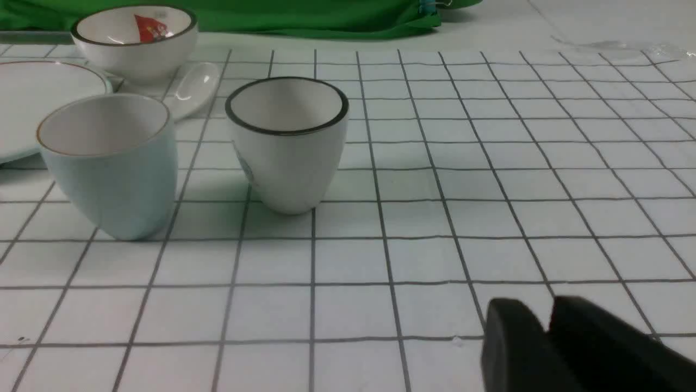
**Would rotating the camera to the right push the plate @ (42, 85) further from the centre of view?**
Yes.

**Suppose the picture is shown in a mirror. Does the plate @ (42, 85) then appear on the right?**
Yes.

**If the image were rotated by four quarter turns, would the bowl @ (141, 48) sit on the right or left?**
Left.

